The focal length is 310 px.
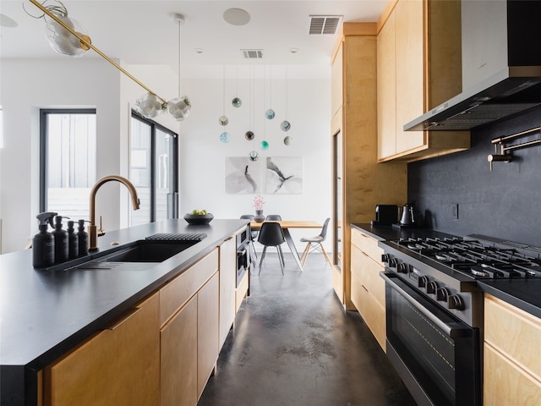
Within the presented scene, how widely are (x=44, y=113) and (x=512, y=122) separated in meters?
5.06

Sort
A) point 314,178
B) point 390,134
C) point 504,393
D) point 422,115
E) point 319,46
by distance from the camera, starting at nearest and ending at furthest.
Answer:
point 504,393
point 422,115
point 390,134
point 319,46
point 314,178

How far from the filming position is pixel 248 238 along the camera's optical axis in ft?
11.5

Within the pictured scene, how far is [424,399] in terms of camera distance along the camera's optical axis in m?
1.35

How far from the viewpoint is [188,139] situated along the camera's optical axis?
633 centimetres

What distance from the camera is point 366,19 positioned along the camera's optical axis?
290cm

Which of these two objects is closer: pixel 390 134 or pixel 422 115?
pixel 422 115

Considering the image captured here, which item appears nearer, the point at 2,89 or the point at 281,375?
the point at 281,375

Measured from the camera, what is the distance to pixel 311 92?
6.29m

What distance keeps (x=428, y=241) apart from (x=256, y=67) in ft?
16.6

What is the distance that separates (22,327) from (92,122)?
167 inches

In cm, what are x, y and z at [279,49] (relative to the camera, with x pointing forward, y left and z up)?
(358, -10, 179)

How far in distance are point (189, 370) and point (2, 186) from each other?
4.15 meters

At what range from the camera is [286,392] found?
5.95 ft

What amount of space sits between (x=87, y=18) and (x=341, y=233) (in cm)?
333

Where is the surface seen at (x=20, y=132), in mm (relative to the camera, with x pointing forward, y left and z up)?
(3992, 3245, 917)

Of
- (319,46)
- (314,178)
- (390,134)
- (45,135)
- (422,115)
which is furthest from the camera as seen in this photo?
(314,178)

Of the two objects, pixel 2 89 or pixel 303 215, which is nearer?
pixel 2 89

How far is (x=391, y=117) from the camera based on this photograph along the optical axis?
2539 mm

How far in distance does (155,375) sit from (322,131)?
5.81 meters

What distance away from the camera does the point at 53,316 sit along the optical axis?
70 centimetres

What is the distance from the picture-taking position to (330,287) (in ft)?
12.9

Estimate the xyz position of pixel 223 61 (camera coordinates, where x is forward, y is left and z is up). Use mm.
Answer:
(3936, 601, 1813)
